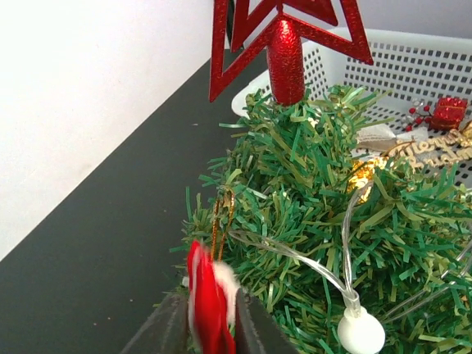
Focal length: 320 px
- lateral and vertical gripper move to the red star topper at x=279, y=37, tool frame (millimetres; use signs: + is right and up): [21, 74]
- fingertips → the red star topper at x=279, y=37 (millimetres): 87
